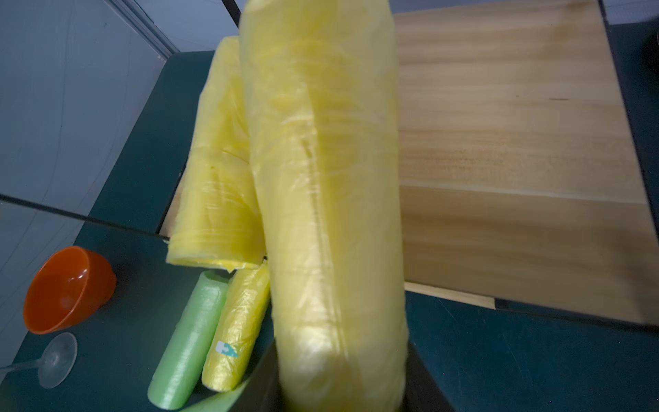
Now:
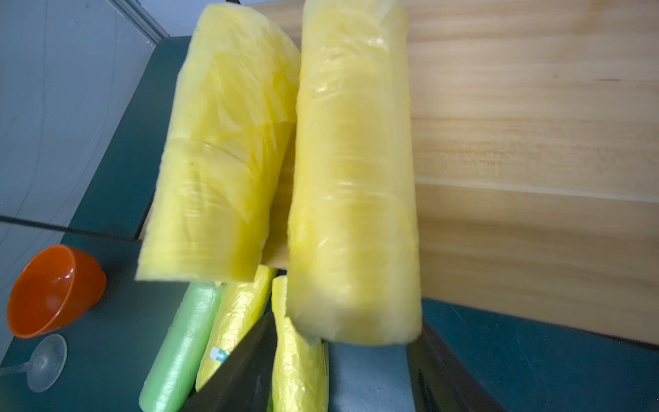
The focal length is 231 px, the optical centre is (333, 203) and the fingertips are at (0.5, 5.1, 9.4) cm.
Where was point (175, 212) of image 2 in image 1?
[199, 205]
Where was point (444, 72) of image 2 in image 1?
[424, 90]
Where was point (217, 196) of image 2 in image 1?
[232, 193]
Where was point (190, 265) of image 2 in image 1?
[210, 247]
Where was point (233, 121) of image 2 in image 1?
[245, 133]
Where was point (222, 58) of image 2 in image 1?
[237, 81]
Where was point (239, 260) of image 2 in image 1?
[249, 245]
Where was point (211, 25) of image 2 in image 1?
[227, 54]
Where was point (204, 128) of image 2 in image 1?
[221, 138]
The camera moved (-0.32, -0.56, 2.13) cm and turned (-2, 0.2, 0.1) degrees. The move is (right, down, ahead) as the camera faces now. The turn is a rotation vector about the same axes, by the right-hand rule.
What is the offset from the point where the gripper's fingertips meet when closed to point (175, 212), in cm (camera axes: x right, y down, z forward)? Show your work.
In image 1: (199, 205)
Lens distortion: small
With the camera's turn undone = (199, 205) rotated by (2, -0.2, -0.1) degrees = (198, 197)
Disparity in x = 198 − 175 = 23 px
Pixels from centre = 198 − 333 = -135 px
Depth = (focal length × move right − pixels from centre × move ahead) ÷ disparity = (231 × (-0.32) − (-135) × 2.13) ÷ 23 = (-73.92 − (-287.55)) ÷ 23 = 213.63 ÷ 23 = 9.3 cm
Right of the camera = (x − centre x) × depth ÷ focal length = (175 − 333) × 9.3 ÷ 231 = -6.4 cm
Down from the camera = (y − centre y) × depth ÷ focal length = (212 − 203) × 9.3 ÷ 231 = 0.4 cm
From the fingertips = (right, down, depth) − fingertips = (-6.4, 0.4, 9.3) − (0.5, 5.1, 9.4) = (-6.9, -4.7, -0.1) cm
Would the fingertips close on that exact spot? no
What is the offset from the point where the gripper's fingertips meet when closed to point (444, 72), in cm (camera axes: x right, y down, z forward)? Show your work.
In image 1: (424, 90)
Lens distortion: small
With the camera's turn undone = (424, 90) rotated by (2, -0.2, -0.1) degrees = (424, 80)
Disparity in x = 424 − 444 = -20 px
Pixels from centre = 424 − 333 = 91 px
Depth = (focal length × move right − pixels from centre × move ahead) ÷ disparity = (231 × (-0.32) − 91 × 2.13) ÷ (-20) = (-73.92 − 193.83) ÷ (-20) = -267.75 ÷ (-20) = 13.4 cm
Right of the camera ≈ 6.4 cm
Down from the camera ≈ -7.1 cm
From the fingertips = (right, down, depth) − fingertips = (6.4, -7.1, 13.4) − (0.5, 5.1, 9.4) = (5.9, -12.2, 4.0) cm
Would the fingertips close on that exact spot? no
